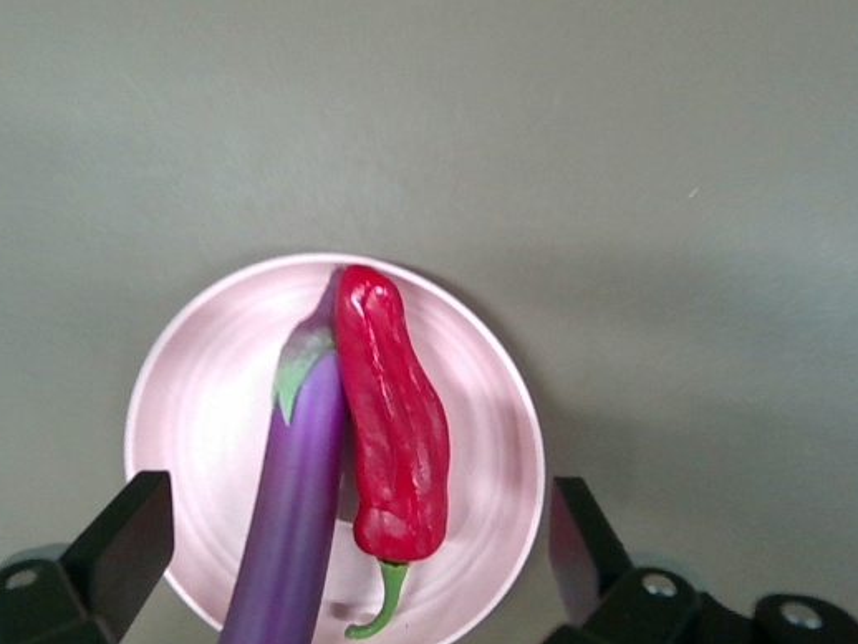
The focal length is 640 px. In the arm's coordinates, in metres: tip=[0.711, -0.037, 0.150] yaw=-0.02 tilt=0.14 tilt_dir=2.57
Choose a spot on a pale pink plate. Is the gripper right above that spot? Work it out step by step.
Pale pink plate: pixel (206, 413)
Spot straight below the gripper: (410, 410)
Offset right in the image ≈ -0.108 m
Offset up in the image ≈ -0.011 m
Image right, in the arm's axes = (cos(yaw), sin(yaw)) = (cos(-0.02), sin(-0.02)) = (1.000, -0.020)
Image up, in the arm's axes = (-sin(yaw), cos(yaw)) = (0.020, 1.000)
Move = offset right × image right + offset up × image up = -0.108 × (1.000, -0.020) + (-0.011) × (0.020, 1.000) = (-0.108, -0.009) m
New position = tip + move = (0.711, -0.037) + (-0.108, -0.009) = (0.603, -0.046) m
Distance to move = √((-0.108)² + (-0.009)²) = 0.108 m
Lined up (within 0.02 m)? 0.108 ≥ 0.02, so no
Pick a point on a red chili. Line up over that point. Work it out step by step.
Red chili: pixel (390, 419)
Spot straight below the gripper: (410, 410)
Offset right in the image ≈ -0.009 m
Offset up in the image ≈ -0.004 m
Image right, in the arm's axes = (cos(yaw), sin(yaw)) = (cos(-0.02), sin(-0.02)) = (1.000, -0.020)
Image up, in the arm's axes = (-sin(yaw), cos(yaw)) = (0.020, 1.000)
Move = offset right × image right + offset up × image up = -0.009 × (1.000, -0.020) + (-0.004) × (0.020, 1.000) = (-0.009, -0.004) m
New position = tip + move = (0.711, -0.037) + (-0.009, -0.004) = (0.702, -0.041) m
Distance to move = √((-0.009)² + (-0.004)²) = 0.010 m
Already lined up (within 0.02 m)? 0.010 < 0.02, so yes
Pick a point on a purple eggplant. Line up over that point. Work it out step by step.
Purple eggplant: pixel (295, 512)
Spot straight below the gripper: (410, 410)
Offset right in the image ≈ -0.049 m
Offset up in the image ≈ -0.043 m
Image right, in the arm's axes = (cos(yaw), sin(yaw)) = (cos(-0.02), sin(-0.02)) = (1.000, -0.020)
Image up, in the arm's axes = (-sin(yaw), cos(yaw)) = (0.020, 1.000)
Move = offset right × image right + offset up × image up = -0.049 × (1.000, -0.020) + (-0.043) × (0.020, 1.000) = (-0.050, -0.042) m
New position = tip + move = (0.711, -0.037) + (-0.050, -0.042) = (0.661, -0.079) m
Distance to move = √((-0.050)² + (-0.042)²) = 0.065 m
Already lined up (within 0.02 m)? 0.065 ≥ 0.02, so no
